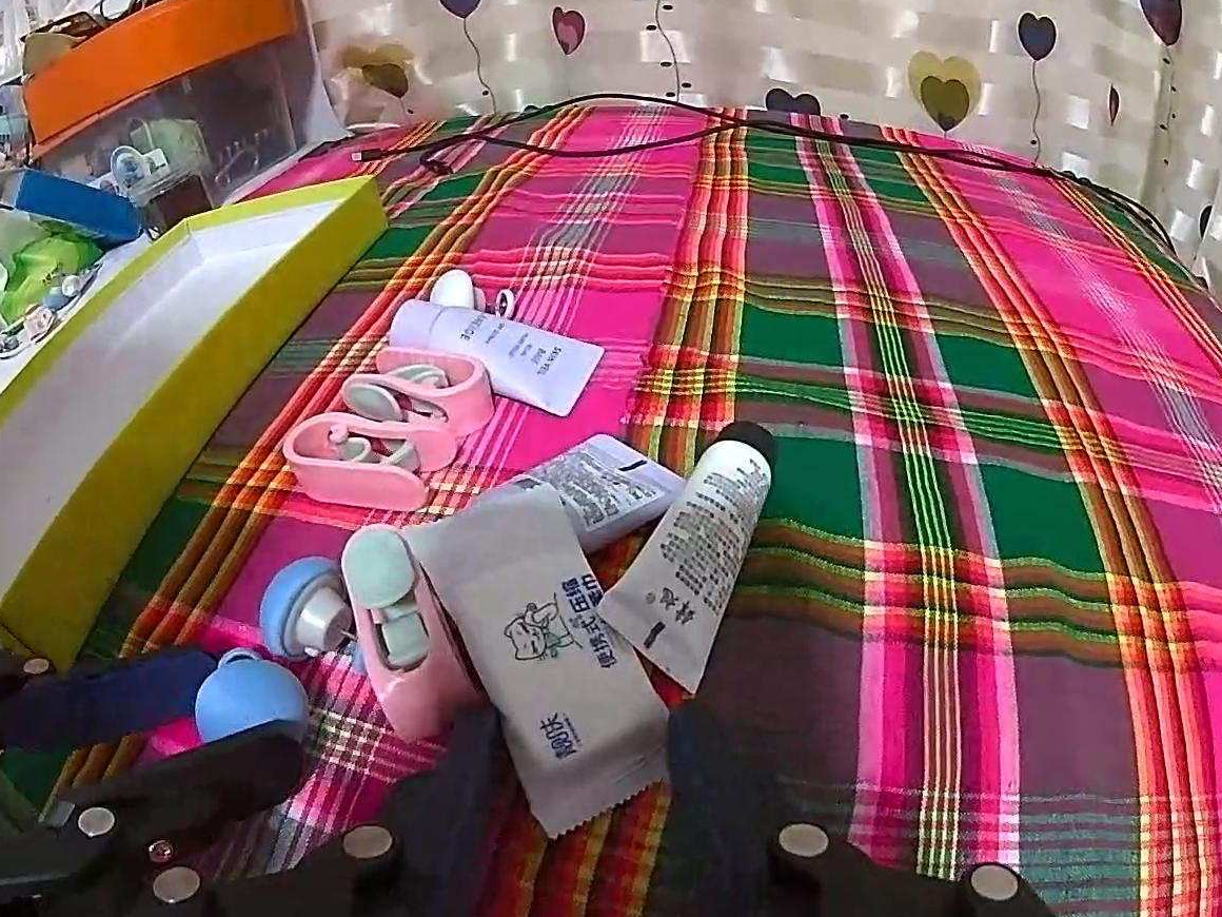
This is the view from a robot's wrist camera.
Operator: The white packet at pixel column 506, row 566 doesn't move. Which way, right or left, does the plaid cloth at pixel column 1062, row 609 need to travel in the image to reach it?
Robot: left
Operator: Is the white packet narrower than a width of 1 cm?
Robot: no
